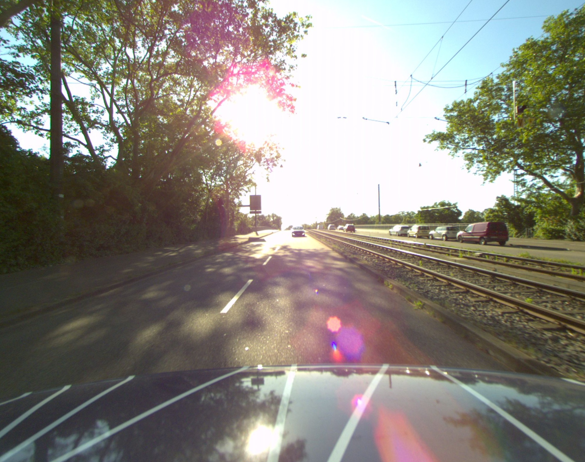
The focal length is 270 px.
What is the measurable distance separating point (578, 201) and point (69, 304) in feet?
101

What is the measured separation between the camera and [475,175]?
24.7m

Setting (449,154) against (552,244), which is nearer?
(552,244)

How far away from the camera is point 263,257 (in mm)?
14611

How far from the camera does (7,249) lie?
340 inches

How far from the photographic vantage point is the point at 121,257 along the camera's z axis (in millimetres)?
13504

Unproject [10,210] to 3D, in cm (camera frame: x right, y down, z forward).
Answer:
(-911, -67, 879)

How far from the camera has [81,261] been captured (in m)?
11.7

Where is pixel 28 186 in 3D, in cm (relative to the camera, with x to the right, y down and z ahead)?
(-937, -156, 967)

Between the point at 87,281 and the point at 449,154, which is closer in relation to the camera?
the point at 87,281

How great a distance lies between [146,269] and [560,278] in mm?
12784

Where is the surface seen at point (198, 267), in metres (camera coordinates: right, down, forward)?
(-4.08, 1.58, 11.75)

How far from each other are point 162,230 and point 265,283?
13.3 meters

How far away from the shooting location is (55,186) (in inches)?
437

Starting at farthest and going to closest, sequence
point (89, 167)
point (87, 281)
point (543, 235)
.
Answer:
point (543, 235) > point (89, 167) > point (87, 281)

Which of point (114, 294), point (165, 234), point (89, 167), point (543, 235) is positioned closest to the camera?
point (114, 294)

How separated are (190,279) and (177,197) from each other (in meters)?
10.9

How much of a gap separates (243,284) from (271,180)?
111 ft

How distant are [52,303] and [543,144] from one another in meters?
27.8

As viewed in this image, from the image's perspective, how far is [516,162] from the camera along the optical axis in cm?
1911

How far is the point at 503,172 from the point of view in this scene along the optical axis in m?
22.4

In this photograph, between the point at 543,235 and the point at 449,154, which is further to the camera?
the point at 449,154

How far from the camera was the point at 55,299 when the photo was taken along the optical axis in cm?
634
